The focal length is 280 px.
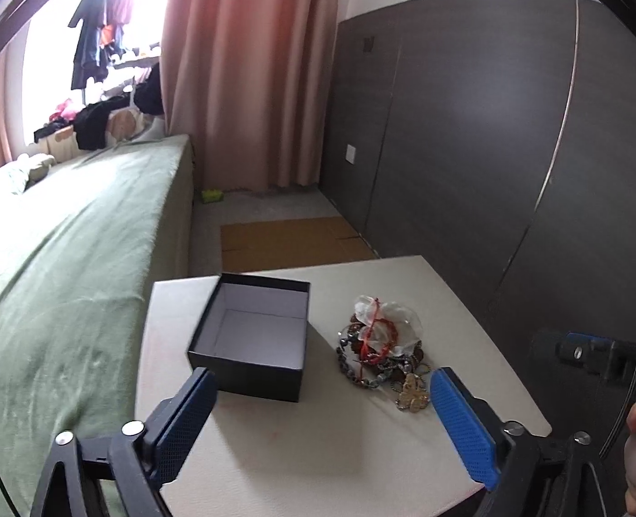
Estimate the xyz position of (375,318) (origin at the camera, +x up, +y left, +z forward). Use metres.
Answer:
(-0.062, -0.060, 0.283)

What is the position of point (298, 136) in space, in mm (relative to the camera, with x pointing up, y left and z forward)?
(738, 115, 1570)

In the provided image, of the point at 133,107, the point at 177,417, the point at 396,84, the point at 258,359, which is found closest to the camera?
the point at 177,417

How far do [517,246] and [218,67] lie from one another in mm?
1543

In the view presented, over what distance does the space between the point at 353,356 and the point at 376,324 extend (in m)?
0.044

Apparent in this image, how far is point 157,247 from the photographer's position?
0.486 m

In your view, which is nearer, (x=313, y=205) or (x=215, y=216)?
(x=215, y=216)

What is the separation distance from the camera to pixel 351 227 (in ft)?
4.811

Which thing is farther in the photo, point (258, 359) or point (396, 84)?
point (396, 84)

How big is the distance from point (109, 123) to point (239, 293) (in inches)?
65.55

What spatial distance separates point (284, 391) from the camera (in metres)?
0.229

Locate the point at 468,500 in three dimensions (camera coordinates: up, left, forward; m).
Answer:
(-0.223, -0.144, 0.158)

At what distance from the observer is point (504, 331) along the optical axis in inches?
24.45

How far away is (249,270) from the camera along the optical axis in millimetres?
1098

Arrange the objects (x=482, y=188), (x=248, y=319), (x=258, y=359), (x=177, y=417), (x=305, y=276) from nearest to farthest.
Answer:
1. (x=177, y=417)
2. (x=258, y=359)
3. (x=248, y=319)
4. (x=305, y=276)
5. (x=482, y=188)

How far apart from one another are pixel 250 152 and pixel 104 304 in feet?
4.495

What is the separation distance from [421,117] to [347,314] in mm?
832

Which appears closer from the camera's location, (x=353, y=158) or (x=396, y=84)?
(x=396, y=84)

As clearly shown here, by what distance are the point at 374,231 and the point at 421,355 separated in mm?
1006

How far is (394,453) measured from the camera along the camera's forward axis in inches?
7.95

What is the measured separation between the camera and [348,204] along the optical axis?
147.1cm

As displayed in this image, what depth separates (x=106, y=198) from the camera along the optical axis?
609 millimetres

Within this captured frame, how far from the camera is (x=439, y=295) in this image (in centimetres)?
39.3
